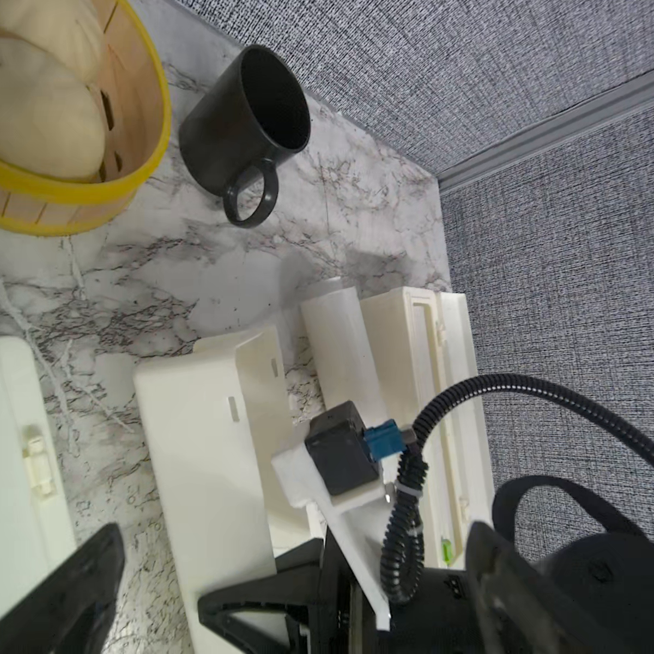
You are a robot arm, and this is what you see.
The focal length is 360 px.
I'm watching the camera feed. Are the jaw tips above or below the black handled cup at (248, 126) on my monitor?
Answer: below
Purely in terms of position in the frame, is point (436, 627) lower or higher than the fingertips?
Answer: lower
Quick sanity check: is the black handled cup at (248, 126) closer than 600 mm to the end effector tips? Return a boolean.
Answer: true
